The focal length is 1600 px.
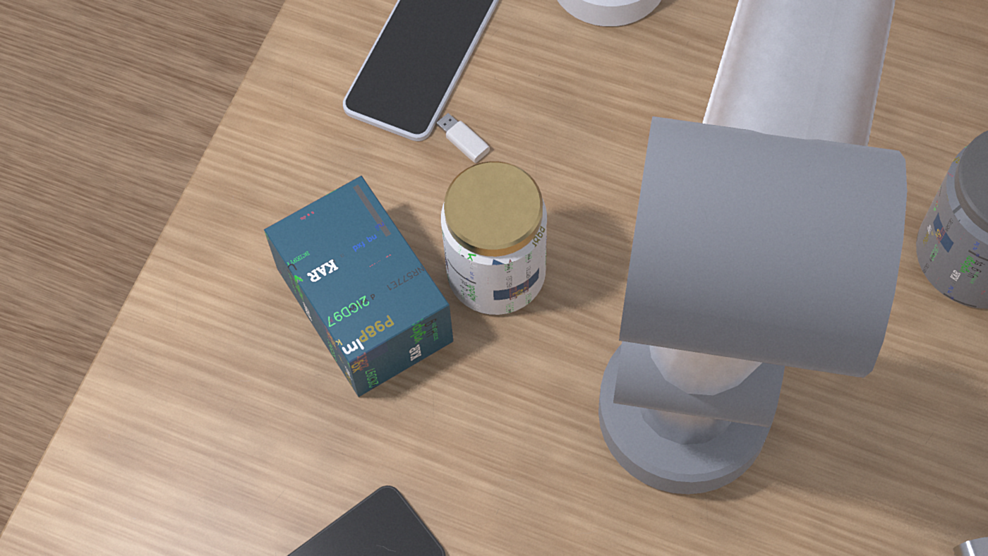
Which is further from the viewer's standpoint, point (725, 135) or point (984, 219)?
point (984, 219)

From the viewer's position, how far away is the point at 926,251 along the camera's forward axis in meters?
1.117

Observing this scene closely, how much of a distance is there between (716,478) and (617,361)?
0.337ft

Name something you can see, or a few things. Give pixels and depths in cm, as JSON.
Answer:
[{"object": "box", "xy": [360, 285], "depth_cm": 107.3}, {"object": "plug", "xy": [464, 137], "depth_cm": 118.5}]

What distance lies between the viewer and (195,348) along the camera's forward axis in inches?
44.44

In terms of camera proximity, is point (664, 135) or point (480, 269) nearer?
point (664, 135)

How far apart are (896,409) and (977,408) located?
56 mm

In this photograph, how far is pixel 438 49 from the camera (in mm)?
1218

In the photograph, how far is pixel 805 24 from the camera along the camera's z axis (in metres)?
0.666

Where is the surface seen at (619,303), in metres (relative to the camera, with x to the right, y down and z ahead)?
(0.089, 0.018, 1.136)

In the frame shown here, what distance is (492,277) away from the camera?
1.071 meters

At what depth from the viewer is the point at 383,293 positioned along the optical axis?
1.071 m

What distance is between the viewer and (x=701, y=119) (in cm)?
119.8

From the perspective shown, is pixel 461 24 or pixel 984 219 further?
pixel 461 24

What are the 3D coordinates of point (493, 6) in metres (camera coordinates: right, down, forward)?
(0.000, -0.210, 1.235)

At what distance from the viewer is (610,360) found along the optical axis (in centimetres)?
108.5

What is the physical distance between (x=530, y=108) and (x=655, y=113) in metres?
0.094

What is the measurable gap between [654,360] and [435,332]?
0.681 feet
